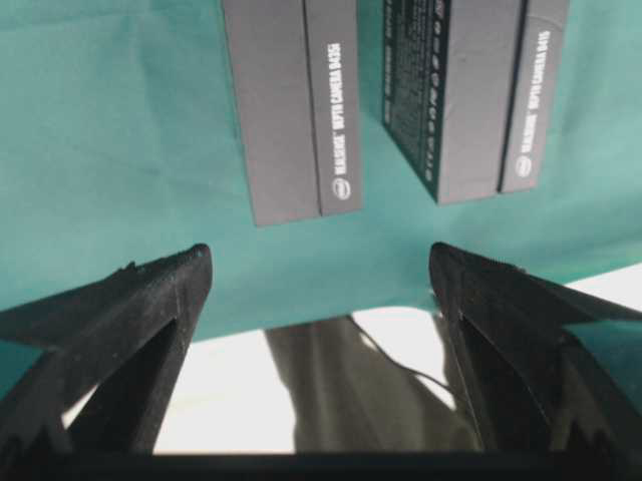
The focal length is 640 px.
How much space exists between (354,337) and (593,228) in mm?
197

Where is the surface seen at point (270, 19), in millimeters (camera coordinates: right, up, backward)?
(-16, 83, -245)

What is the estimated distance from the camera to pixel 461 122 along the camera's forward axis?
29.3 cm

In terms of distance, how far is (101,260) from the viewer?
393 millimetres

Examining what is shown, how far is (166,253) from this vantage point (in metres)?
0.40

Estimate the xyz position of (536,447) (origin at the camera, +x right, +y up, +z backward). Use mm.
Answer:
(42, -39, -118)

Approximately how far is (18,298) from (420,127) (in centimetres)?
26.4

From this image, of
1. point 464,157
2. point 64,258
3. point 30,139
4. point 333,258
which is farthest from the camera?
point 333,258

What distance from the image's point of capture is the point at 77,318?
0.11 meters

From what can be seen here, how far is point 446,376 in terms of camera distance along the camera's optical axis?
47.6 cm

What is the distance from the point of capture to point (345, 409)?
1.570ft

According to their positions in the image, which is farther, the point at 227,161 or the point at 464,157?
the point at 227,161

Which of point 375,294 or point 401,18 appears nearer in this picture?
point 401,18

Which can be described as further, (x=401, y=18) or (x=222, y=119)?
(x=222, y=119)

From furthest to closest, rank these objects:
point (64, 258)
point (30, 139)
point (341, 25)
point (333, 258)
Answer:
point (333, 258) → point (64, 258) → point (30, 139) → point (341, 25)

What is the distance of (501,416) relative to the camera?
5.00 inches

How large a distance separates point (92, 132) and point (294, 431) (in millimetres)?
268

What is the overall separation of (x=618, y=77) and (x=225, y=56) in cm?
25.3

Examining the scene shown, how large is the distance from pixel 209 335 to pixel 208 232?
0.274ft

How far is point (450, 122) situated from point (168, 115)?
0.15 meters

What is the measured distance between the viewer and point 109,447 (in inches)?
4.92

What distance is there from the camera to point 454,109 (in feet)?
0.95

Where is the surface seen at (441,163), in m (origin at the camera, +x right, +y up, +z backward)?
(0.062, 0.034, -0.305)
